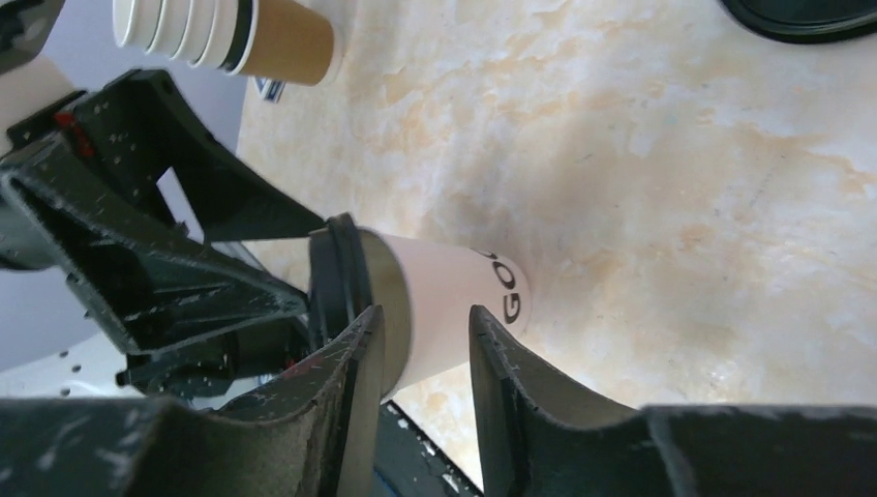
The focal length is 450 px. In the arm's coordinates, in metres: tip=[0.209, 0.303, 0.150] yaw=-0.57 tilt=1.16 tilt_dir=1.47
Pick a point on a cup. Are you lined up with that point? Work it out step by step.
Cup: at (138, 33)
Going straight down, the gripper lands at: (608, 305)
Offset right in the picture: about -0.265 m
Offset up in the picture: about 0.195 m
Picture right, in the arm's axes = (cos(yaw), sin(yaw)) = (cos(-0.57), sin(-0.57)) = (0.842, -0.540)
Picture up, in the arm's axes = (-sin(yaw), cos(yaw)) = (0.540, 0.842)
Move = offset right * picture right + offset up * picture up = -0.265 * (0.842, -0.540) + 0.195 * (0.540, 0.842) = (-0.118, 0.307) m
Goal = tip + move = (0.209, 0.303) + (-0.118, 0.307) = (0.091, 0.610) m
Length of the move = sqrt((-0.118)^2 + 0.307^2) = 0.329 m
Lined up (within 0.02 m)? 0.329 >= 0.02, so no
